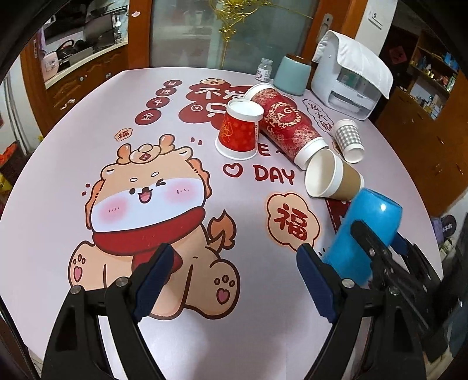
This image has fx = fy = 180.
Operator: Pretend the robot grabs the small red cup @ (236, 141) and brings it to the brown paper cup @ (330, 177). Does the gripper carry it left or right in the frame? Answer in JSON.
Robot: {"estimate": "right"}
Operator: In this photo, would you say the small white bottle @ (263, 70) is down or up from the brown paper cup @ (330, 177)? Answer in JSON.
Robot: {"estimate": "up"}
Operator: camera frame: the location of the tall red cup @ (283, 123) relative to the brown paper cup @ (330, 177), as left/right, up/down, forward/back distances? Use cm. Positive means right and down and forward. Answer in JSON.
Robot: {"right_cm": -5.0, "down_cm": -9.3, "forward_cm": 4.8}
